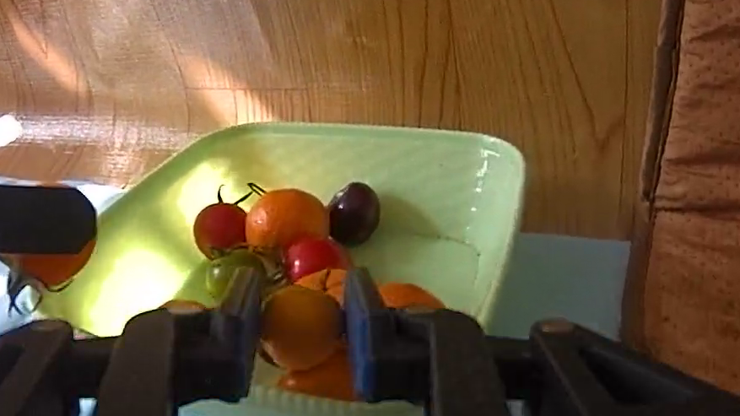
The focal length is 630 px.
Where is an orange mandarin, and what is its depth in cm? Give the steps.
Position in the image: (285, 219)
Opposite edges: (245, 235), (322, 203)
Size in the image = sqrt((322 - 245)^2 + (235 - 203)^2) = 83 px
True size: about 3.9 cm
Depth = focal length * true size / size in the image = 630 * 3.9 / 83 = 29.6 cm
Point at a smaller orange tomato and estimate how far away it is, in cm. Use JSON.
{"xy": [300, 322], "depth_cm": 13.5}
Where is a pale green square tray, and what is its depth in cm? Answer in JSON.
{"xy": [448, 175], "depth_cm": 29.7}
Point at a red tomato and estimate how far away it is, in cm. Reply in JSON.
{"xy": [219, 224], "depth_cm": 30.4}
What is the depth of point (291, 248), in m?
0.273
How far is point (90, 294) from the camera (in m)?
0.252
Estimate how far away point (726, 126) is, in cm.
24.7
